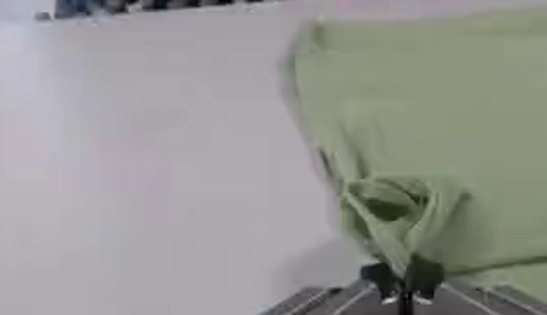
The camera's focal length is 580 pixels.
How far does point [153, 235] lie from the point of view of this shot? No need to be exact.

Around 28 cm.

How far from the camera would you say point [334, 80] is? No need to be exact.

Point [334, 80] sits about 39 cm away.

point [16, 173] or point [431, 166] nearer to camera

It looks like point [431, 166] is nearer.

